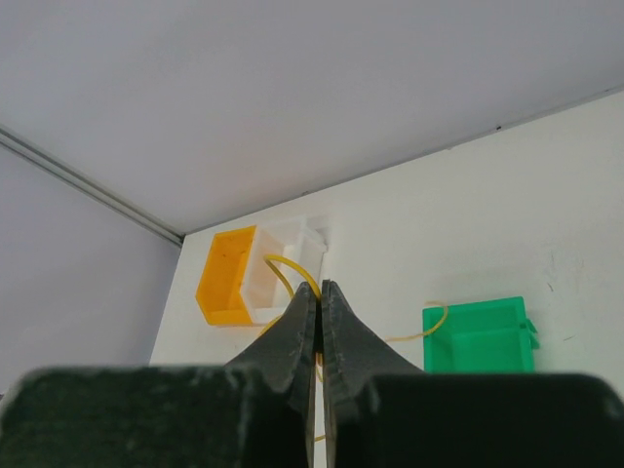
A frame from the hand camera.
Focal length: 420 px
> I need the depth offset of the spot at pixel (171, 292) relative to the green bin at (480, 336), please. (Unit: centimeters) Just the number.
47.0
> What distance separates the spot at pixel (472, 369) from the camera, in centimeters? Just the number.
53.5
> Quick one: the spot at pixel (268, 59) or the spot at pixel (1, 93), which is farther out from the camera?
spot at pixel (1, 93)
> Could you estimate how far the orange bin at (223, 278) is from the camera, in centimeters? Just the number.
85.4
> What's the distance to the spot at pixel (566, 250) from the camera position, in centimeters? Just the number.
54.1
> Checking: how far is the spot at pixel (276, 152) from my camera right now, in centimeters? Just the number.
81.4
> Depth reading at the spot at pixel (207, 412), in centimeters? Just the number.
3.0
